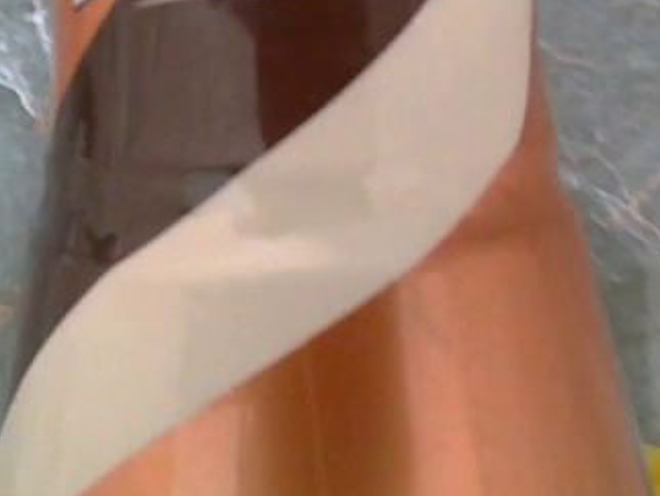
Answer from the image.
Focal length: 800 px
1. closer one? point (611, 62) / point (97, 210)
point (97, 210)
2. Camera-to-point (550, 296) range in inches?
roughly 2.5 inches
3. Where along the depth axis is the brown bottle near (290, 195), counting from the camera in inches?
roughly 2.3 inches
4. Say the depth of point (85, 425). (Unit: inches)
roughly 2.4 inches
